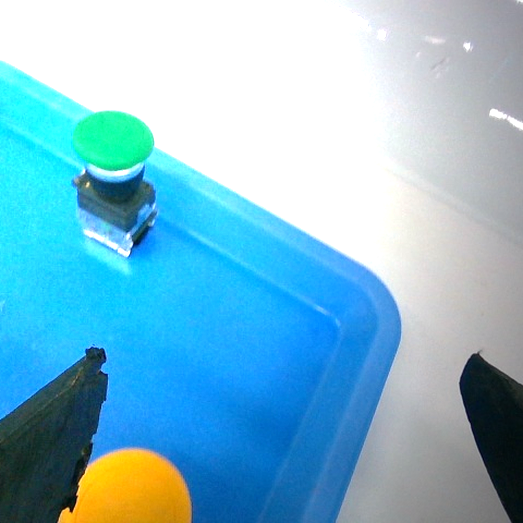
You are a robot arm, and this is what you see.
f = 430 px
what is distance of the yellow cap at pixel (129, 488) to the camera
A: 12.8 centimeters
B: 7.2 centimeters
A
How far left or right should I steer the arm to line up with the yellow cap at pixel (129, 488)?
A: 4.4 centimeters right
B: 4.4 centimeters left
B
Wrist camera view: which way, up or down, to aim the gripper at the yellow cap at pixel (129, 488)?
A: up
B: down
B
